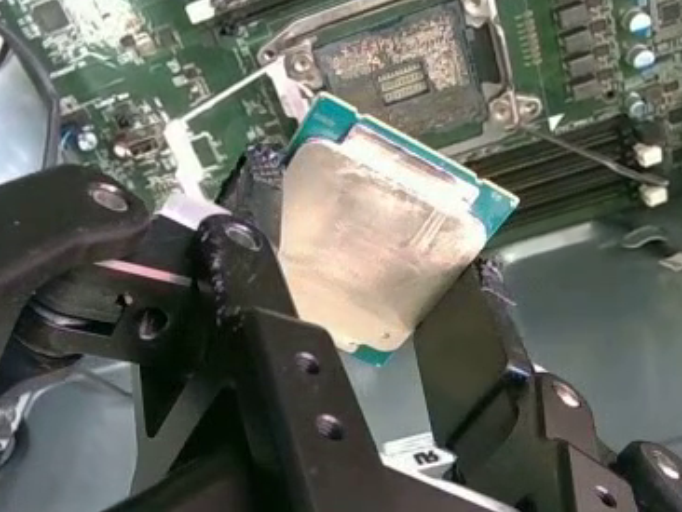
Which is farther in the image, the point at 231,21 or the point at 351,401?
the point at 231,21

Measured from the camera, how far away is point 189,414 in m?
0.10

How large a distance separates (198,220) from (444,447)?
0.192 ft

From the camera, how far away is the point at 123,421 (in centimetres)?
33.7

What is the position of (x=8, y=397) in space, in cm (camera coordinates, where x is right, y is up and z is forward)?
(-4.3, -1.8, 9.2)

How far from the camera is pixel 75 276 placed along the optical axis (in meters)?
0.10

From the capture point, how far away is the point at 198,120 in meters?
0.31

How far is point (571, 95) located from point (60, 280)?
257mm

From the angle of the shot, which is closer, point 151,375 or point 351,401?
point 351,401

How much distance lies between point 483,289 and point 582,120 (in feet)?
0.64

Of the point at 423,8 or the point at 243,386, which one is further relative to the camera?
the point at 423,8

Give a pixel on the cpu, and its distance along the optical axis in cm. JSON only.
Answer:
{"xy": [384, 228], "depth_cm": 14.6}

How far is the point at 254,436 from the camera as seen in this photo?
0.255 ft

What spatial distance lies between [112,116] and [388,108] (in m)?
0.12

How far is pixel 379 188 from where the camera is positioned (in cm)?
14.1

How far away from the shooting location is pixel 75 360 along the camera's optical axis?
0.10 metres

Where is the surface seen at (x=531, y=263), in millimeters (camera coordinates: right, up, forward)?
(86, -4, 339)

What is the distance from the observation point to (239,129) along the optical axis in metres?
0.32
